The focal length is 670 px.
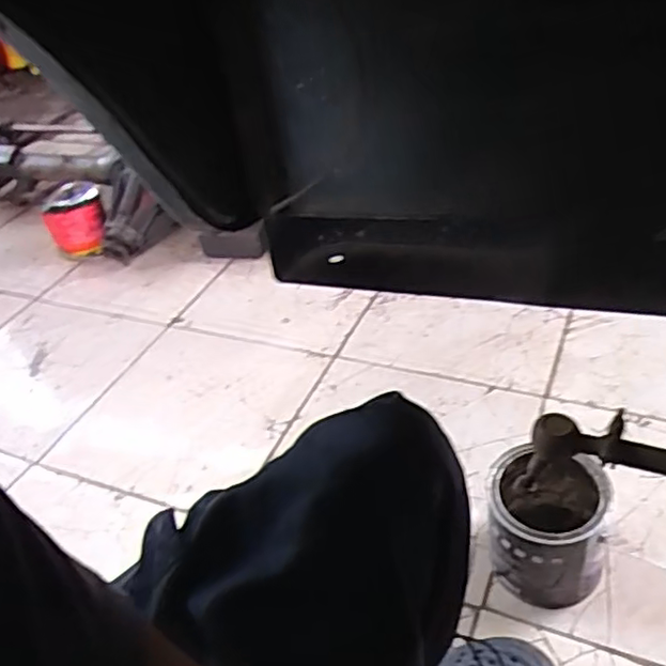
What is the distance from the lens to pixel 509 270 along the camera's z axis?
21.40 inches

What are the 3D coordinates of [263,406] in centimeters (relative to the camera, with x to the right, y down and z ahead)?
(-12.7, 13.5, 123.4)

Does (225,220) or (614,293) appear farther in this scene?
(614,293)

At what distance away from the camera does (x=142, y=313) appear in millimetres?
1459

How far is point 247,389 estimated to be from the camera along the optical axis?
4.121 feet

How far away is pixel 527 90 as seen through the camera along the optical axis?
407 mm

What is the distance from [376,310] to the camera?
1.366m

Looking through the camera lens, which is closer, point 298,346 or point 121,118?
point 121,118

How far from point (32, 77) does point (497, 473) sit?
223.7 centimetres

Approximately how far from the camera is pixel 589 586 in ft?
2.752

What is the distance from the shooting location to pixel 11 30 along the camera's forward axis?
1.010 feet

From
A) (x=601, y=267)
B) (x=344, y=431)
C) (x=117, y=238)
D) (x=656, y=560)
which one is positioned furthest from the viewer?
(x=117, y=238)

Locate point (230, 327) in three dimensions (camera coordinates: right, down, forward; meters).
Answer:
(-0.212, -0.011, 1.400)

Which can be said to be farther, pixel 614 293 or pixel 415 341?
pixel 415 341

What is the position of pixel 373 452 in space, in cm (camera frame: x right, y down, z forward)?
(2.6, 7.7, 42.9)

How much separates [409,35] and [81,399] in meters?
1.093

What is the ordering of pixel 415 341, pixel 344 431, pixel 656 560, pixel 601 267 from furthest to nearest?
pixel 415 341
pixel 656 560
pixel 601 267
pixel 344 431

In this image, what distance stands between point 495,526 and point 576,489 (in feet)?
0.559

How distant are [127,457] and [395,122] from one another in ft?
2.908

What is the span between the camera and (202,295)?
1.474 m

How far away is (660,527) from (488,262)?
1.960 ft

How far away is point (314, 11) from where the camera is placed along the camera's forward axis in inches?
16.06

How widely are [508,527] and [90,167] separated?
4.388ft
